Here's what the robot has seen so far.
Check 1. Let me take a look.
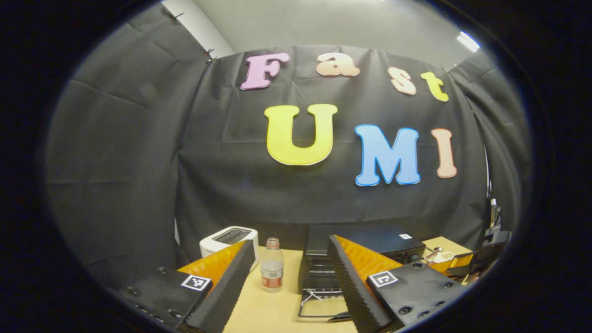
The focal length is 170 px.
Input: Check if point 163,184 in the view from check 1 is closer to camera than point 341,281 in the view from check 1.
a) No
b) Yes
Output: a) No
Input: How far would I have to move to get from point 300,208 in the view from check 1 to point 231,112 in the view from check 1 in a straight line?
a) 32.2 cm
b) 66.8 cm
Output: b) 66.8 cm
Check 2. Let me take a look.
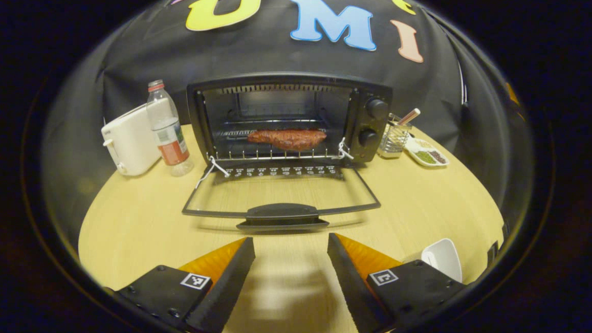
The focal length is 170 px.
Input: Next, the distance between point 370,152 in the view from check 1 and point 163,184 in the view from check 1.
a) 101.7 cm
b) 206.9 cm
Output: a) 101.7 cm
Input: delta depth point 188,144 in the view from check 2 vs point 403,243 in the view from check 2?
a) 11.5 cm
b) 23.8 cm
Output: b) 23.8 cm
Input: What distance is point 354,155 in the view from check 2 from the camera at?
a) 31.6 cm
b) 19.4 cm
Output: a) 31.6 cm
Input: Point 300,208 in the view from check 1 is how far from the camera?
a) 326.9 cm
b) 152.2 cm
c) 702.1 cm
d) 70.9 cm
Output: d) 70.9 cm
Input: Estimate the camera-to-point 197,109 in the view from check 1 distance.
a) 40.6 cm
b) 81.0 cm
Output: b) 81.0 cm
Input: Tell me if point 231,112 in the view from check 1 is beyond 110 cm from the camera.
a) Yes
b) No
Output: b) No
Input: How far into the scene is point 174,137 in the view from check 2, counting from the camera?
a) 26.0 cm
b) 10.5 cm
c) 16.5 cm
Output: a) 26.0 cm
